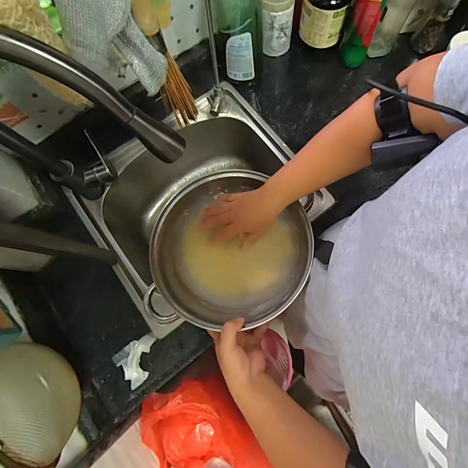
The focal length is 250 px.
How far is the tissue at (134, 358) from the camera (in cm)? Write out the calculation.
Opposite edges: (115, 366), (155, 337)
True size ≈ 9.0 cm
Size in pixels = √((155 − 115)² + (366 − 337)²) = 49 px
Distance = focal length × true size / size in pixels = 250 × 9.0 / 49 = 45.9 cm
